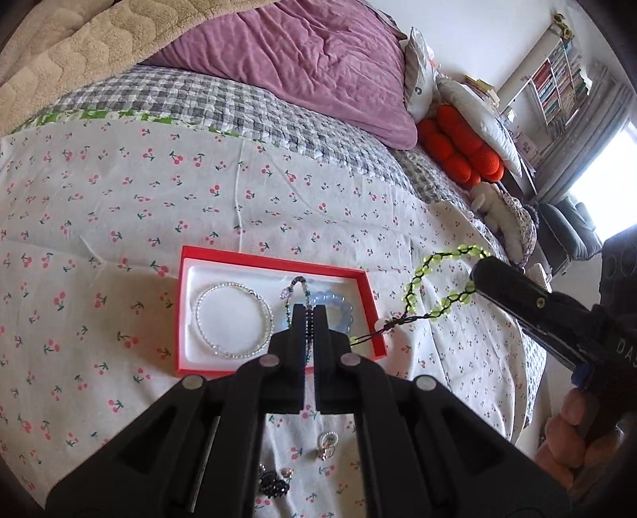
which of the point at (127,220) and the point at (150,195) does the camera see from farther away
The point at (150,195), I'd say.
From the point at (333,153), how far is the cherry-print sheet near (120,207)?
0.341 meters
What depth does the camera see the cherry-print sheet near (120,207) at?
Depth: 0.184 meters.
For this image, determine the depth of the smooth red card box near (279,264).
It's about 0.209 meters away.
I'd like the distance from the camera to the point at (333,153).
I'd say 0.405 meters.
